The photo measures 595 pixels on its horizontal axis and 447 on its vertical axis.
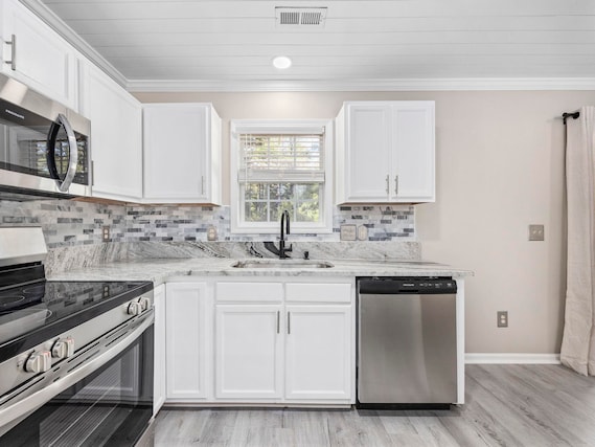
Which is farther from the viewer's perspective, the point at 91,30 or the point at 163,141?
the point at 163,141

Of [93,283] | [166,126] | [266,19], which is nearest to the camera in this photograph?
[93,283]

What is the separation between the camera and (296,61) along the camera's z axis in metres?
2.57

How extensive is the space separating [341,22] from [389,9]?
280mm

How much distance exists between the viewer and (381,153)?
257 cm

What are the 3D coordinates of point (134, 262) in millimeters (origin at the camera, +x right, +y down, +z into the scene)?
(-1282, 303, 2673)

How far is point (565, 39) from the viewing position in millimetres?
2375

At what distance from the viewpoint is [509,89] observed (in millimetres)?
2997

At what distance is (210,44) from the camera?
232 cm

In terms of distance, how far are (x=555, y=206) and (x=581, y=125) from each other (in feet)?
2.19

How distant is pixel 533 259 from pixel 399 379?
5.68 feet

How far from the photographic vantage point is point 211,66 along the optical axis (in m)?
2.63

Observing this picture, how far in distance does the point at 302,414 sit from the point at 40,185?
1916 millimetres

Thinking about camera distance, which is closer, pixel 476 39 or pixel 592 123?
pixel 476 39

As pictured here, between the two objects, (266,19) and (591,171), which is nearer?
(266,19)

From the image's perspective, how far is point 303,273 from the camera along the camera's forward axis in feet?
7.08

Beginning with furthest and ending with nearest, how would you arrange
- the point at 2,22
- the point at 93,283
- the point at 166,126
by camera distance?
the point at 166,126 > the point at 93,283 > the point at 2,22

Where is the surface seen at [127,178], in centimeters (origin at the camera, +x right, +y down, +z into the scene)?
(-116, -31, 231)

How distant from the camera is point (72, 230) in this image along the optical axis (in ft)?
7.41

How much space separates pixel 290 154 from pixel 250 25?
1.10 m

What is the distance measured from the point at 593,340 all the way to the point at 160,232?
356cm

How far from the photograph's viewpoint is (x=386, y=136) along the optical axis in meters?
2.57

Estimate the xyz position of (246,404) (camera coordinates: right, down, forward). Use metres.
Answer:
(-0.33, 1.16, 2.21)
